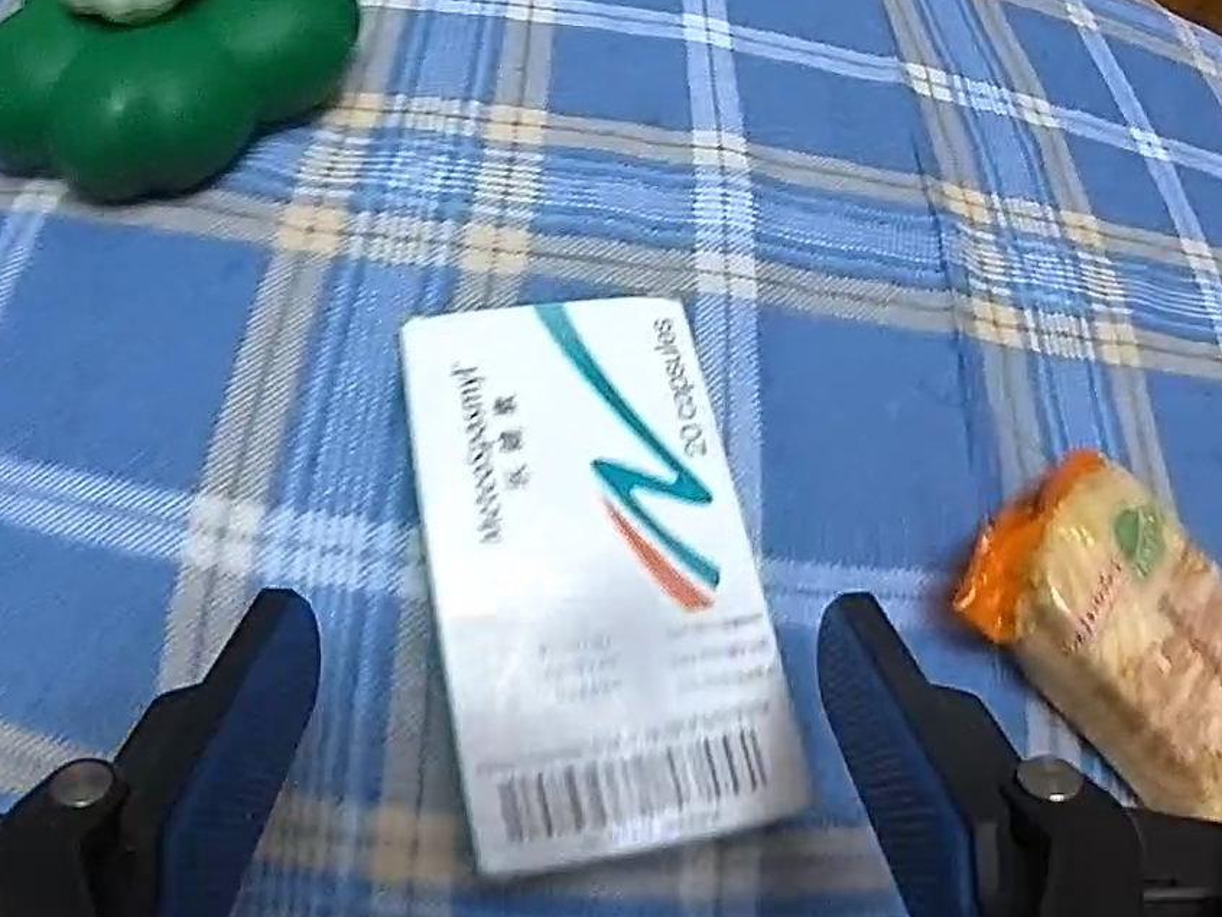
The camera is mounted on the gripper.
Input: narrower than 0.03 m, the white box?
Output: No
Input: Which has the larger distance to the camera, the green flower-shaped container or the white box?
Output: green flower-shaped container
